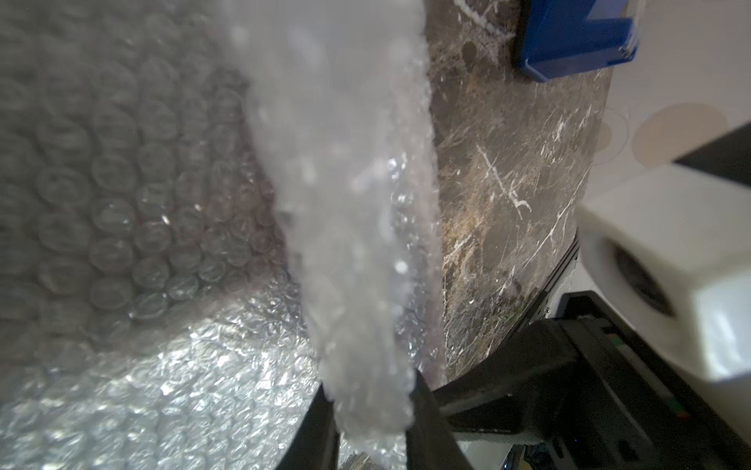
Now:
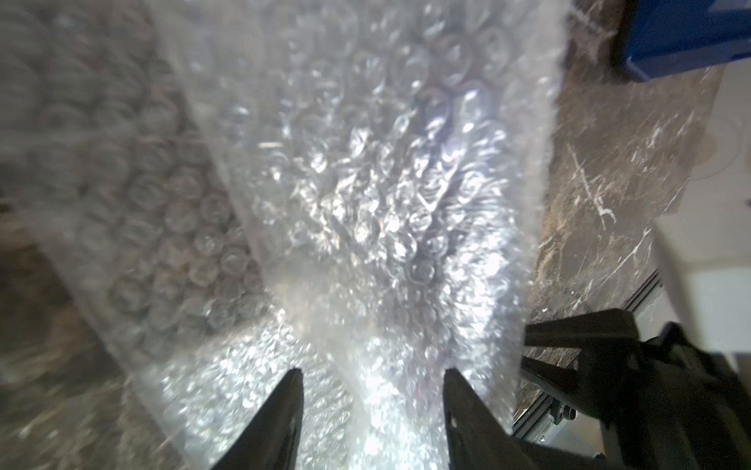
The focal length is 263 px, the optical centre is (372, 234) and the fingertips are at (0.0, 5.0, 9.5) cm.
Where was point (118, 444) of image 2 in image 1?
out of view
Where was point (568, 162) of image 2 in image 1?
[480, 162]
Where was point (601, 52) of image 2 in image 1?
[501, 54]
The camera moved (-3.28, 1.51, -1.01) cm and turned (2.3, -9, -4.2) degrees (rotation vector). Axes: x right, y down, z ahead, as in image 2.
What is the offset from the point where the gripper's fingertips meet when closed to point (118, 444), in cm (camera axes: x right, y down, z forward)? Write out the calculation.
Same point in image 1: out of view, so can't triangulate
Depth ≈ 9.5 cm
Right of the camera ≈ -9.2 cm
Down from the camera ≈ 7.1 cm
Offset = (right, down, depth) − fingertips = (-9.2, 7.1, 9.5) − (0.0, 5.0, 9.5) = (-9.2, 2.1, 0.0) cm
Between the fingers? no
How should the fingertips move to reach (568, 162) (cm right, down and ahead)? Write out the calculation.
Same point in image 1: (480, 162)
Lens distortion: small
Without the rotation = (480, 162) rotated by (-2.3, 9, 4.2) degrees = (536, 178)
Disparity in x = 536 − 568 = -32 px
Pixels from centre = 536 − 372 = 164 px
Depth = (focal length × move right − pixels from centre × move ahead) / disparity = (263 × (-3.28) − 164 × (-1.01)) / (-32) = (-862.64 − (-165.64)) / (-32) = -697 / (-32) = 21.8 cm
Right of the camera ≈ 16.4 cm
Down from the camera ≈ -5.6 cm
Offset = (right, down, depth) − fingertips = (16.4, -5.6, 21.8) − (0.0, 5.0, 9.5) = (16.4, -10.6, 12.3) cm
Between the fingers? no
